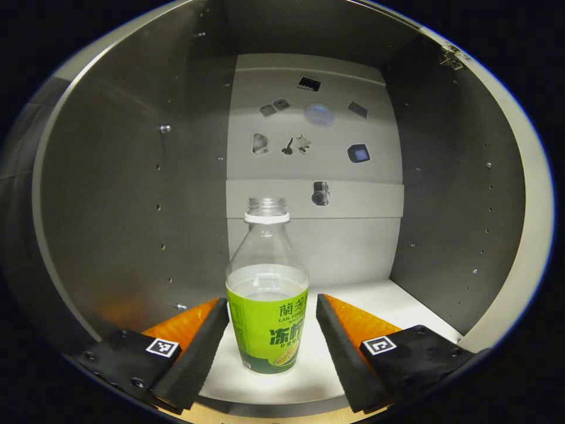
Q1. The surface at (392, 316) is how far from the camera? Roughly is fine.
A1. I'd say 0.22 meters.

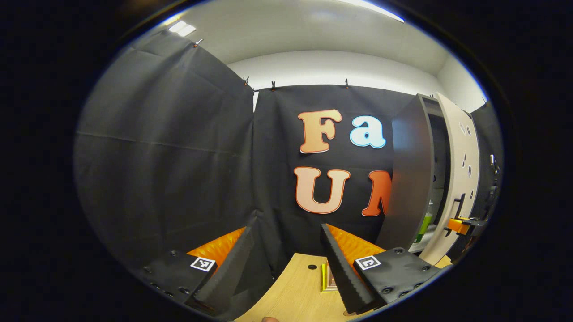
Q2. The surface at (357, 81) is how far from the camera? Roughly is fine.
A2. I'd say 0.89 meters.

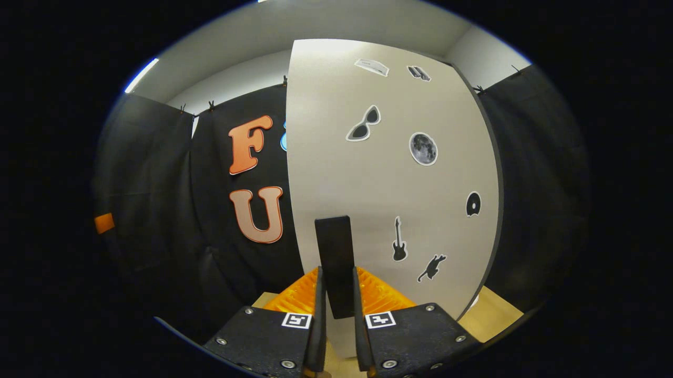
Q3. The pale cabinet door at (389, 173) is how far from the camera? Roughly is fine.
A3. I'd say 0.20 meters.

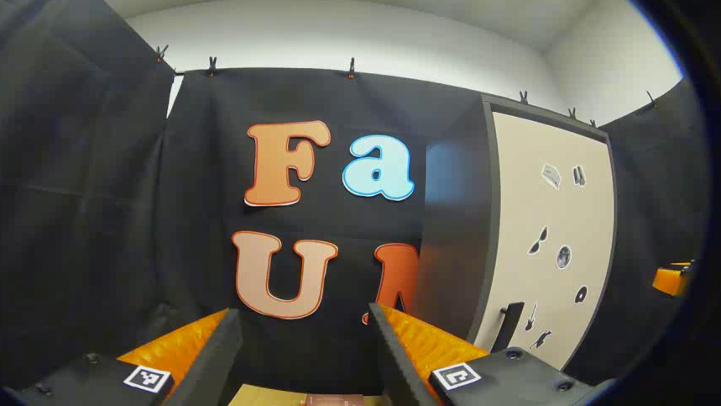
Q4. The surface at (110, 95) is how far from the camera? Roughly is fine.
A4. I'd say 0.44 meters.

